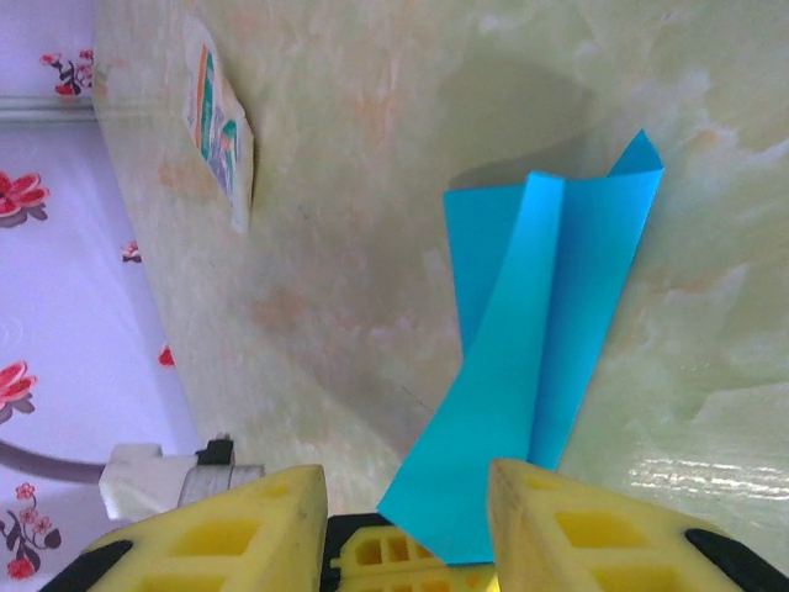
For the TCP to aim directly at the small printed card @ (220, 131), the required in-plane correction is 110 mm left and 42 mm up.
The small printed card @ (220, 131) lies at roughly 290 mm from the camera.
